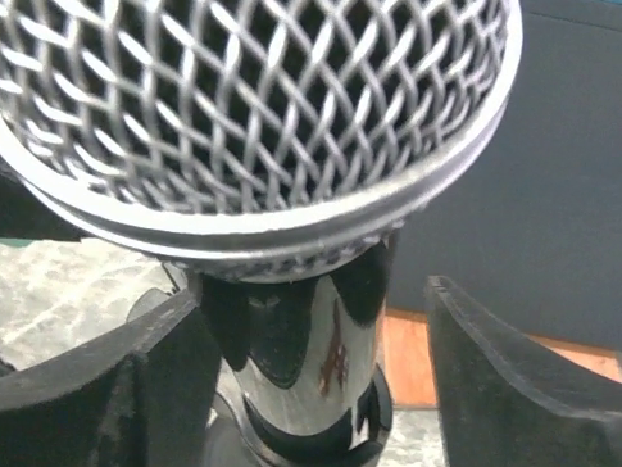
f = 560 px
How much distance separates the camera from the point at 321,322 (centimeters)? Around 12.1 centimeters.
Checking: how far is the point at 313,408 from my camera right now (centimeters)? I'd estimate 15.0 centimeters.
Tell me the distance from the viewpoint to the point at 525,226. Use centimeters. Somewhere near 43.6 centimeters.
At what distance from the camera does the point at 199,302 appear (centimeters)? It's roughly 12.4 centimeters from the lens.
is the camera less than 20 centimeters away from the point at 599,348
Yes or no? no
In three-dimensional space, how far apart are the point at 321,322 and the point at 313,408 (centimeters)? 3.9 centimeters
